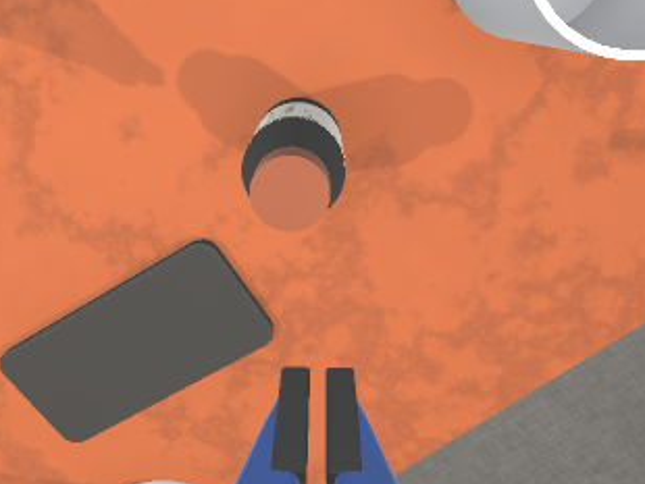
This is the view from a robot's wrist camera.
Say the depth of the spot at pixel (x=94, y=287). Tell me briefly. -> Somewhere near 321 mm.
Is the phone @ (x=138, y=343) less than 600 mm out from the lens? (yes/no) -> yes
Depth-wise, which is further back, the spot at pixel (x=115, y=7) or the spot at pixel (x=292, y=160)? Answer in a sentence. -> That would be the spot at pixel (x=115, y=7).
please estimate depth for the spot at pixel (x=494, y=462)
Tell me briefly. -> Close to 1492 mm.
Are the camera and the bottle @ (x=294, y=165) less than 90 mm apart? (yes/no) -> no
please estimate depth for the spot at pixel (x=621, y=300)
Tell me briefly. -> Approximately 325 mm.
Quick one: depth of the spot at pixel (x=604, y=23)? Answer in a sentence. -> It's roughly 226 mm from the lens.
